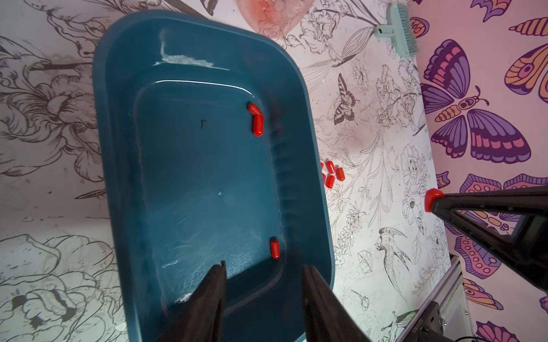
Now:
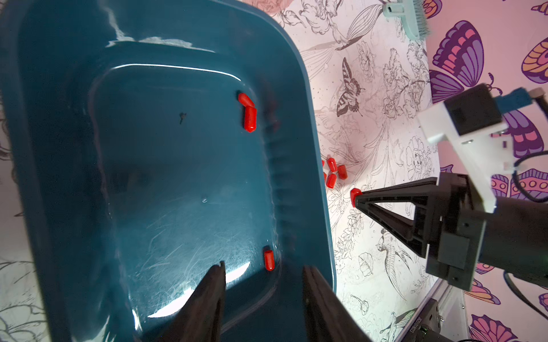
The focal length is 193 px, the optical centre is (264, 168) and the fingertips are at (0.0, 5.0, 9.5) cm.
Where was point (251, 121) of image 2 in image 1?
[259, 127]
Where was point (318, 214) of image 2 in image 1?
[318, 212]
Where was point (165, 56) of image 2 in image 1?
[191, 73]
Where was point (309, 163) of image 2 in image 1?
[309, 165]
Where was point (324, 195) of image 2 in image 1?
[323, 194]
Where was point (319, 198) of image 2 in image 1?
[319, 197]
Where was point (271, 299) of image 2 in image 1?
[278, 282]
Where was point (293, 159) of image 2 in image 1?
[295, 160]
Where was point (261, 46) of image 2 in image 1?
[266, 65]
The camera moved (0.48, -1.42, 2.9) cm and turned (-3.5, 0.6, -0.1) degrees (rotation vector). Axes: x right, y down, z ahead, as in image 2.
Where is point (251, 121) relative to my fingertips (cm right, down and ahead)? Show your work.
In image 1: (259, 127)
Lens distortion: small
Corrected for the turn = (259, 127) rotated by (3.5, -0.6, 0.1) degrees = (257, 114)
Parallax in y = 114 - 121 = -7 px, too small to triangulate
Depth by eye ≈ 18.9 cm
Right of the camera ≈ -1.3 cm
Down from the camera ≈ -4.3 cm
From the fingertips = (right, down, depth) - fingertips = (-1.3, -4.3, 18.9) - (0.0, 5.0, 9.5) = (-1.3, -9.3, 9.4) cm
Would closing now pinch that exact spot? no
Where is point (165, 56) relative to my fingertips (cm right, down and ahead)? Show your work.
In image 1: (191, 73)
Lens distortion: small
Corrected for the turn = (191, 73) rotated by (3.5, -0.6, 0.1) degrees = (186, 57)
Parallax in x = 186 - 165 = 21 px
Pixels from centre = 186 - 264 = -78 px
Depth = (focal length × move right - pixels from centre × move ahead) / parallax = (193 × 0.48 - (-78) × 2.9) / 21 = (92.64 - (-226.2)) / 21 = 318.84 / 21 = 15.2 cm
Right of the camera ≈ -7.8 cm
Down from the camera ≈ -8.3 cm
From the fingertips = (right, down, depth) - fingertips = (-7.8, -8.3, 15.2) - (0.0, 5.0, 9.5) = (-7.8, -13.3, 5.7) cm
Would closing now pinch that exact spot? no
